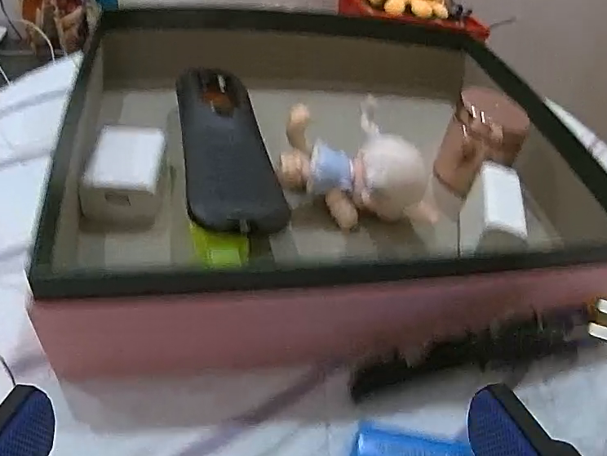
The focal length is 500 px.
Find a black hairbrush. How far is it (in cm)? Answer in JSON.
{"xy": [473, 352], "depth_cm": 19.0}
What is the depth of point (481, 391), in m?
0.103
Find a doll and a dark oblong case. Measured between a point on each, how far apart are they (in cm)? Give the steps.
Doll: at (355, 176), depth: about 24.3 cm
Dark oblong case: at (232, 152), depth: about 24.3 cm
Gap in the image plane: about 6.1 cm
Depth gap = 24.3 - 24.3 = 0.0 cm
Straight-line distance = sqrt(gap in the image plane^2 + depth gap^2) = sqrt(6.1^2 + 0.0^2) = 6.1 cm
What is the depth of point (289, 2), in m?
1.082
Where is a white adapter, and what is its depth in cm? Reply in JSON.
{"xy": [506, 201], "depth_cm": 22.1}
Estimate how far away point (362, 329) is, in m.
0.187
